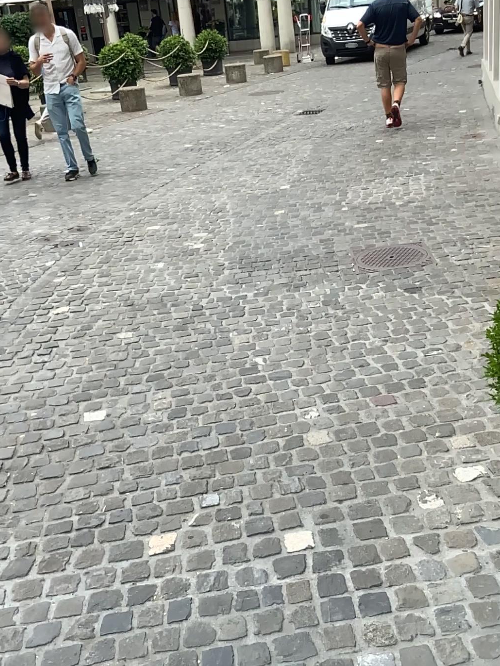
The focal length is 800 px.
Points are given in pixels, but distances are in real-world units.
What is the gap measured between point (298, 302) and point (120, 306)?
3.73 feet

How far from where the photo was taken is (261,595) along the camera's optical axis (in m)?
2.31

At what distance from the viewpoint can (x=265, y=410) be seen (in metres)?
3.42

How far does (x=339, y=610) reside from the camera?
2.20 metres

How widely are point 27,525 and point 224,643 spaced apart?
39.7 inches

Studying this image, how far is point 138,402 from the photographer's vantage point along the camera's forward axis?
3.65 m

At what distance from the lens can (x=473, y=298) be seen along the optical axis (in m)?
4.26

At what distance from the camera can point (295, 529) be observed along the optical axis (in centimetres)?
259

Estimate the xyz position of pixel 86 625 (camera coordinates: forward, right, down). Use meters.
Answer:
(2.30, -0.47, 0.84)

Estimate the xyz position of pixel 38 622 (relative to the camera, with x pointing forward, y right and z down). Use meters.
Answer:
(2.34, -0.62, 0.85)

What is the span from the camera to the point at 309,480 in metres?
2.85

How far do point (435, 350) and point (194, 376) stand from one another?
3.81 feet

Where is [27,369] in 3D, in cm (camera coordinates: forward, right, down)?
(420, -115, 19)

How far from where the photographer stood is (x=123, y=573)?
2.50 m

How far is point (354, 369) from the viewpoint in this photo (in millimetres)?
3661
